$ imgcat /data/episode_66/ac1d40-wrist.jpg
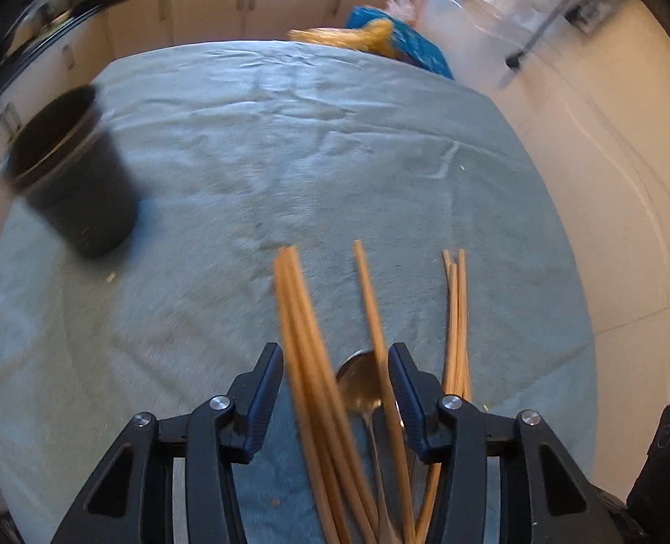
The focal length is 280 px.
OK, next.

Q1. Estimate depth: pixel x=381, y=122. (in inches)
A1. 10

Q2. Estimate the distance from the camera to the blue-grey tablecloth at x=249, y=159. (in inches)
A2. 8

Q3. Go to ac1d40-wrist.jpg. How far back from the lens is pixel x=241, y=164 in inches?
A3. 8

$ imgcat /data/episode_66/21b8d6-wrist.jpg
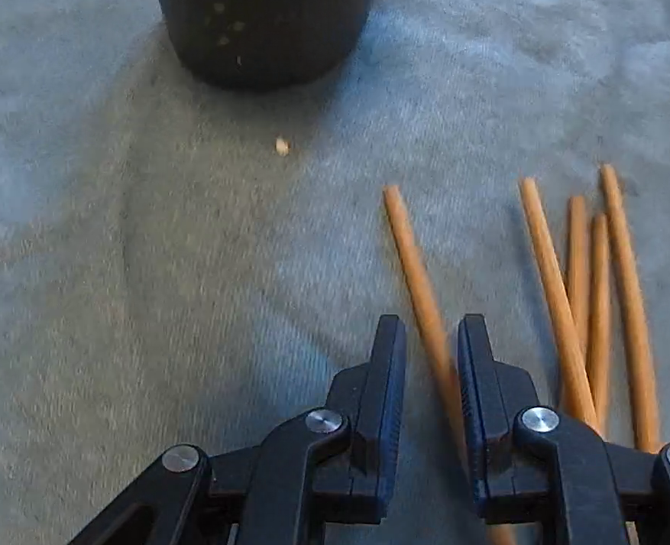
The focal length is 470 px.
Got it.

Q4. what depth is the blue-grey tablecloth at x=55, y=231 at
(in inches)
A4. 5

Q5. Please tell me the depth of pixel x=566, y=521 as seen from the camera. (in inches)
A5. 2

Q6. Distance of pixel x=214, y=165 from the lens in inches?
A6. 5

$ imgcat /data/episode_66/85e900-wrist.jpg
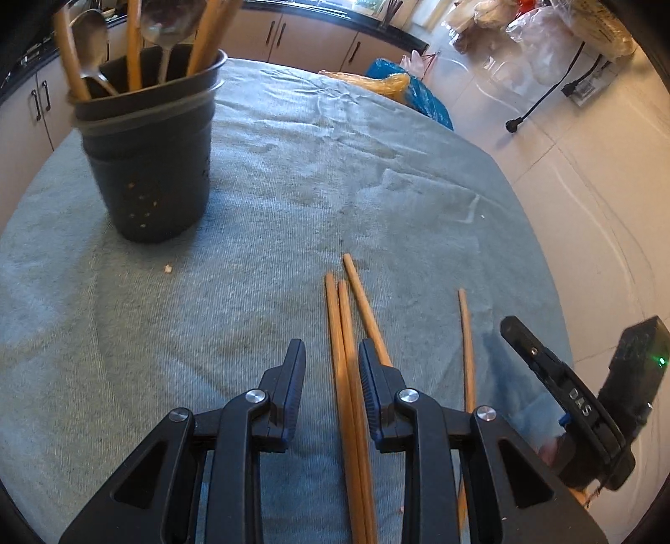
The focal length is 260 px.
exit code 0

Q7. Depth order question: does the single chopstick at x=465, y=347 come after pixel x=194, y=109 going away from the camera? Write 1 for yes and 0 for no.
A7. 1

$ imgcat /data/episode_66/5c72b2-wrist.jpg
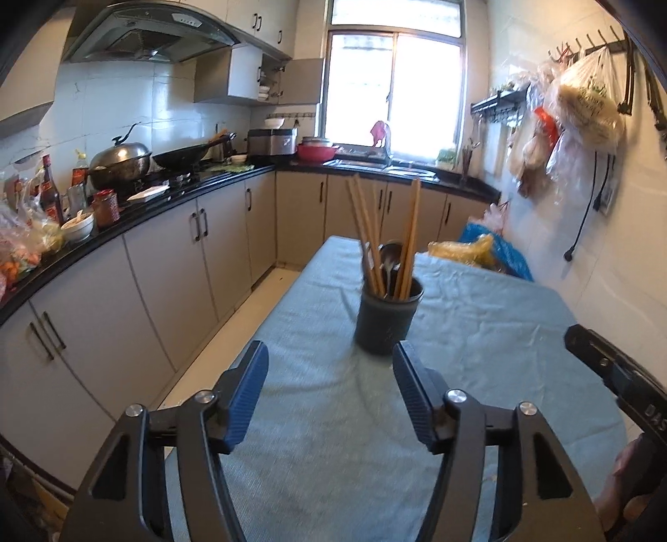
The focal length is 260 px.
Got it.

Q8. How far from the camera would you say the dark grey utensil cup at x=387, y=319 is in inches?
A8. 12

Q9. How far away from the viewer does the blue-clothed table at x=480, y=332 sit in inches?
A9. 15

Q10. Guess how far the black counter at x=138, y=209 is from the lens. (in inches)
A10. 26

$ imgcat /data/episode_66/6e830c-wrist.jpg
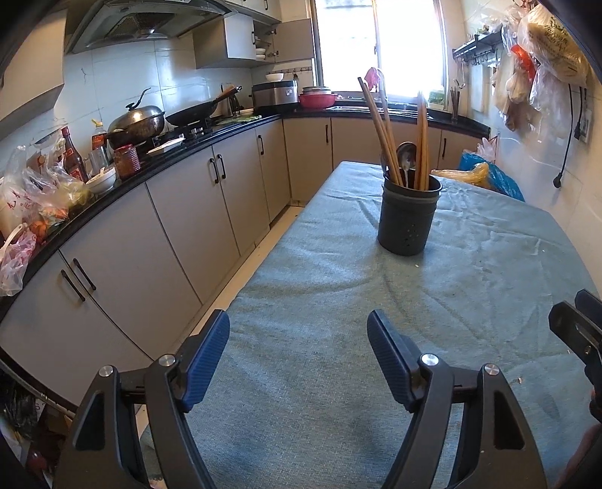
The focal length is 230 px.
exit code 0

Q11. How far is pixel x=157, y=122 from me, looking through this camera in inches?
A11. 30

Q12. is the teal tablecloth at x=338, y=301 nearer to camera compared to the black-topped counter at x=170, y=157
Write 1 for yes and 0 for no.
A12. 1

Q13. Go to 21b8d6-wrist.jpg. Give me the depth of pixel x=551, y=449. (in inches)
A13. 3

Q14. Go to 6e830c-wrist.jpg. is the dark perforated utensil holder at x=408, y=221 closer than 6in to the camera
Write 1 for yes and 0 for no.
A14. 0

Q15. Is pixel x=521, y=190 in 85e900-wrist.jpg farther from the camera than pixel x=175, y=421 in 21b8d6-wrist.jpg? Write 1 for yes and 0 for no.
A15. 1

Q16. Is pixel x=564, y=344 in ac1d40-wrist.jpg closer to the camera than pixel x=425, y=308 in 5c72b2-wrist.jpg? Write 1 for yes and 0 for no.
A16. 1

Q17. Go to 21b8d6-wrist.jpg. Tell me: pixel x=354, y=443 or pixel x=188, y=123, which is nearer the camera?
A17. pixel x=354, y=443

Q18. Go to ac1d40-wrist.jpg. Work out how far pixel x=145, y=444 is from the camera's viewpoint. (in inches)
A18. 2

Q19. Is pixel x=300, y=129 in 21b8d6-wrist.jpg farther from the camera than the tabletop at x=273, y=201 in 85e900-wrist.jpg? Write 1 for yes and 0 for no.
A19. 0

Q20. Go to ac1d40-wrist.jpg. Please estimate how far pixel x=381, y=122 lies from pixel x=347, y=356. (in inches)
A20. 9

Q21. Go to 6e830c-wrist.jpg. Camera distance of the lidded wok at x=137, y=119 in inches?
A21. 26

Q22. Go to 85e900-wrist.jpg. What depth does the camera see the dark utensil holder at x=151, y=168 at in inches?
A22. 3

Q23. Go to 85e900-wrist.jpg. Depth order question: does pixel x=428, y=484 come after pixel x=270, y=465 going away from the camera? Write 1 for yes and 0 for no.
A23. 0

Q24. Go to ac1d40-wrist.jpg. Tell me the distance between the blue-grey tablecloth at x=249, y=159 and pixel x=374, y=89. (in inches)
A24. 8

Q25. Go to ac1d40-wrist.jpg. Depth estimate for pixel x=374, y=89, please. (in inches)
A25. 11

